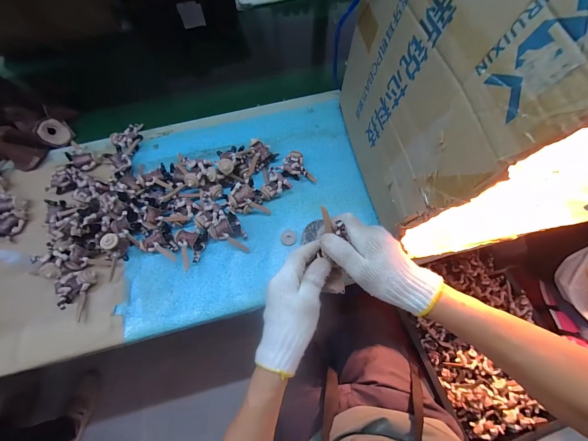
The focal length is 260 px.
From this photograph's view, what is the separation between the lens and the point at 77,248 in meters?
0.46

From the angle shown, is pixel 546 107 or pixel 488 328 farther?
pixel 488 328

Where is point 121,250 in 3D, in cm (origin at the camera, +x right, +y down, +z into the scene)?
(-31.5, 5.6, 47.2)

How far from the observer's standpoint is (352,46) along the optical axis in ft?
1.55

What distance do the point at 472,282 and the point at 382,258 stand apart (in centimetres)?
45.7

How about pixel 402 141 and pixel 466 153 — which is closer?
pixel 466 153

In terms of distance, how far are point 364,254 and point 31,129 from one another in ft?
2.41

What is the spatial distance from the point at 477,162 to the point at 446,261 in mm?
443

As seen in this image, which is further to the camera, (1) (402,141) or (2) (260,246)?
(2) (260,246)

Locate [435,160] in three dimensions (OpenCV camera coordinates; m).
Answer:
(0.169, -0.071, 0.307)

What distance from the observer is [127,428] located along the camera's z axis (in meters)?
1.01

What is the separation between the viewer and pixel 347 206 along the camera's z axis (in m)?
0.51

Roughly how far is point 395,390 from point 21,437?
1.17 meters

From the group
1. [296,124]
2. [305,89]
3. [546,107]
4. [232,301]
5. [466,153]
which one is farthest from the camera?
[305,89]

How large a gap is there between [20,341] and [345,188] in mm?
612

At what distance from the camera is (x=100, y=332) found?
0.43m

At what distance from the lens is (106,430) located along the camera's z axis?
3.237 ft

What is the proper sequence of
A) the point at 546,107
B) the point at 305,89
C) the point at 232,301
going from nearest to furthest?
the point at 546,107 < the point at 232,301 < the point at 305,89

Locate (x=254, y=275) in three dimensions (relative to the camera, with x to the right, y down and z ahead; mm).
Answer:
(-71, 98, 465)

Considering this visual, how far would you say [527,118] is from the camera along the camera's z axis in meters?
0.21

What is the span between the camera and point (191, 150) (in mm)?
568

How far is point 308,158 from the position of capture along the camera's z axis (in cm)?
55.3

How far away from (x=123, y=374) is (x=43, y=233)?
0.86 meters
